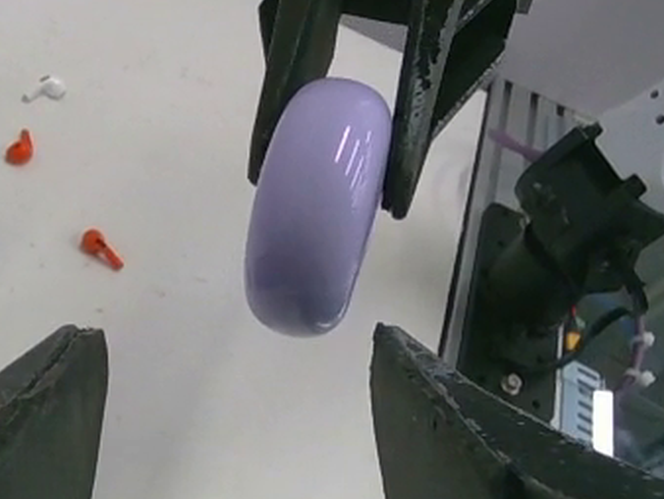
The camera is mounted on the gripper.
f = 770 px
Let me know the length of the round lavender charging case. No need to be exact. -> 5 centimetres.
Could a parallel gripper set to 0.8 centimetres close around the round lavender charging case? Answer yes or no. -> No.
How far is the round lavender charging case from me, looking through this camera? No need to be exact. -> 12 centimetres.
